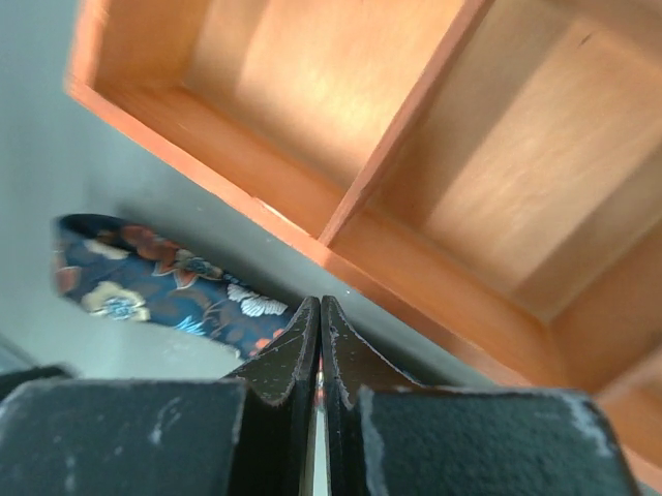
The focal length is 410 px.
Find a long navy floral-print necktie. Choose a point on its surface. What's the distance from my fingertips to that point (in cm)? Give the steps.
Where the fingertips would meet: at (320, 306), depth ≈ 14.9 cm
Long navy floral-print necktie: at (125, 273), depth ≈ 16.7 cm
Ahead = object depth - fingertip depth = 16.7 - 14.9 = 1.8 cm
Right of the fingertips ≈ -8.1 cm
Down from the fingertips ≈ -1.1 cm
Distance = sqrt(ahead^2 + right^2 + down^2) = sqrt(1.8^2 + (-8.1)^2 + (-1.1)^2) = 8.4 cm
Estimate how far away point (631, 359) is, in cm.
10.4
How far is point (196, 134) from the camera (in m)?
0.127
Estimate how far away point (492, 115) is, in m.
0.128
